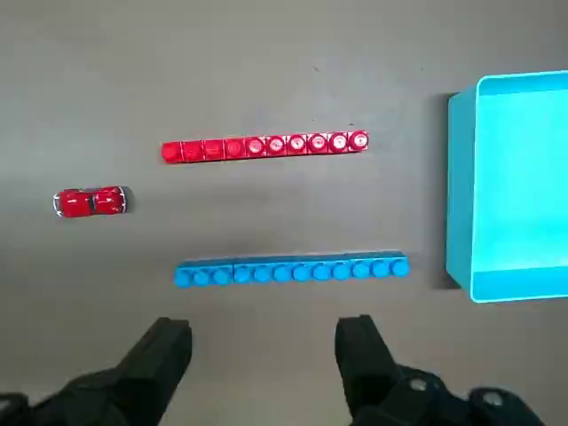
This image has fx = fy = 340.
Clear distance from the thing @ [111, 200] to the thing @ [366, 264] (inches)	4.9
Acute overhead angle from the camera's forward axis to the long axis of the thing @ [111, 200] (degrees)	87
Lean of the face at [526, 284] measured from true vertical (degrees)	4
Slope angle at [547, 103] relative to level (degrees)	1
